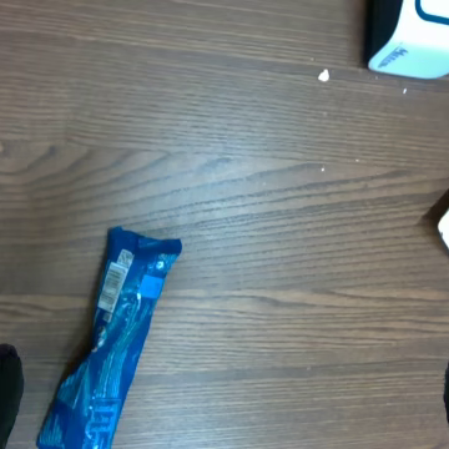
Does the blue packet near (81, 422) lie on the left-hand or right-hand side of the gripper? left
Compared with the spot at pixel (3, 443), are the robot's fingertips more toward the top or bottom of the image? top
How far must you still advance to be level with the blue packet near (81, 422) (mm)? 140
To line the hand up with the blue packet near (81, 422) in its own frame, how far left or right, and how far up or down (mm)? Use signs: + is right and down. [-113, 200]
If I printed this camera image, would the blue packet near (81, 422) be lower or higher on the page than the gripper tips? lower
